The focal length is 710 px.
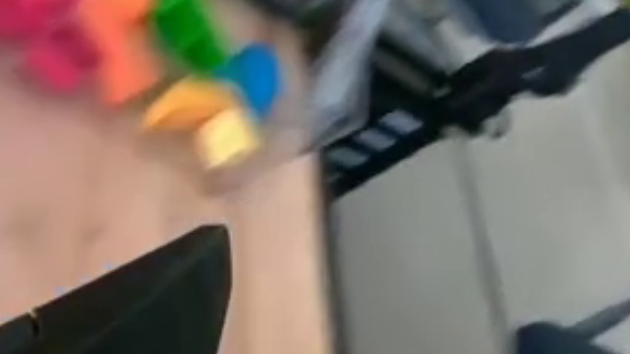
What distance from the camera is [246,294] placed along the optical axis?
0.476 m

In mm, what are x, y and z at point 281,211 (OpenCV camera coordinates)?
(-23, 25, 536)

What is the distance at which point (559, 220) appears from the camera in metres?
3.059

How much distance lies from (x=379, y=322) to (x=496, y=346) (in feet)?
1.788

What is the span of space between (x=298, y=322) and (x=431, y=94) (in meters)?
0.362

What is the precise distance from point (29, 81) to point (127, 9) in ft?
0.230

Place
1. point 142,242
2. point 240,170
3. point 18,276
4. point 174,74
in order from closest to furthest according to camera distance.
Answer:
1. point 18,276
2. point 142,242
3. point 174,74
4. point 240,170

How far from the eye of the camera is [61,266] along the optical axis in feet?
1.296

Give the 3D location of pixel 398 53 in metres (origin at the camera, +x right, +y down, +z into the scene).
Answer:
(0.092, -0.135, 0.756)

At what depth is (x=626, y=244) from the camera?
11.529 ft

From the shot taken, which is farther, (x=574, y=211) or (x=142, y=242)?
(x=574, y=211)

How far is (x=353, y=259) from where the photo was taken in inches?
76.84

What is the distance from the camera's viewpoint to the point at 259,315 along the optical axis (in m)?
0.475

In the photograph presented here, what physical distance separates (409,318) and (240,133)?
63.31 inches

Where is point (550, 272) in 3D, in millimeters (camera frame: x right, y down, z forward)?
(949, 386, 2763)

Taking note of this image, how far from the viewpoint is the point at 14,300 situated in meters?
0.370

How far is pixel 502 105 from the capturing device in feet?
2.591

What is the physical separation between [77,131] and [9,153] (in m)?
0.045

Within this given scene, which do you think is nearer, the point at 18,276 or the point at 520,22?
the point at 18,276

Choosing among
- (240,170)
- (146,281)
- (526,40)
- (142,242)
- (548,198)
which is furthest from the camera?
(548,198)

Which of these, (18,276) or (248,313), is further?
(248,313)

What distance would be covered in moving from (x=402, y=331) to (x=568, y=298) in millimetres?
1124

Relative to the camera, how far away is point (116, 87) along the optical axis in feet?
1.500
